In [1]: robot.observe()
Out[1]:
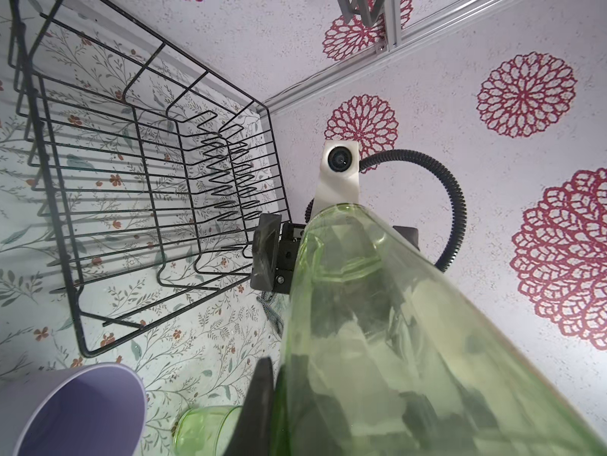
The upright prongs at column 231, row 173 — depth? Around 60.3 cm.
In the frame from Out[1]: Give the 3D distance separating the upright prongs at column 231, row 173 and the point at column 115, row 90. That's roughly 27.2 cm.
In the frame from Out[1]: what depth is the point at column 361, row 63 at The camera is 70.6 cm from the point at column 361, row 63.
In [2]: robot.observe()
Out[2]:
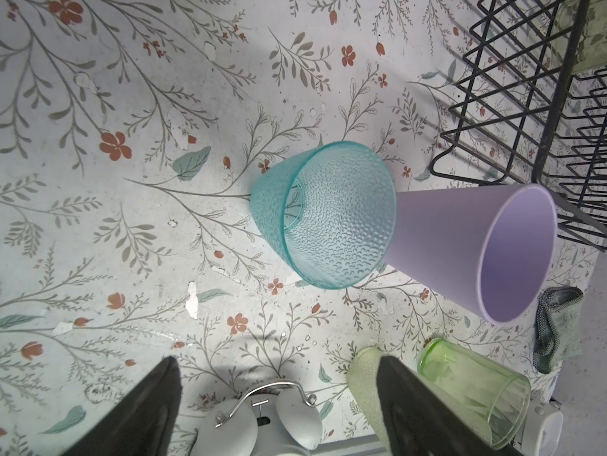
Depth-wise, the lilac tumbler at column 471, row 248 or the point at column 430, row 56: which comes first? Should be the lilac tumbler at column 471, row 248.
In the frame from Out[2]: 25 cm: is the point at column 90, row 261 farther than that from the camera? No
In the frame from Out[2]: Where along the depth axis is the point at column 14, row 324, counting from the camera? About 15.2 cm.
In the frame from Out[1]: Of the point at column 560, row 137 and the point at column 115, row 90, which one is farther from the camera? It would be the point at column 560, row 137.
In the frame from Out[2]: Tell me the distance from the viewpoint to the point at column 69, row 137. Roughly 15.1 cm.
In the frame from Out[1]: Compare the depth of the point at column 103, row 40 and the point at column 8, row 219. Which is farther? That's the point at column 103, row 40.
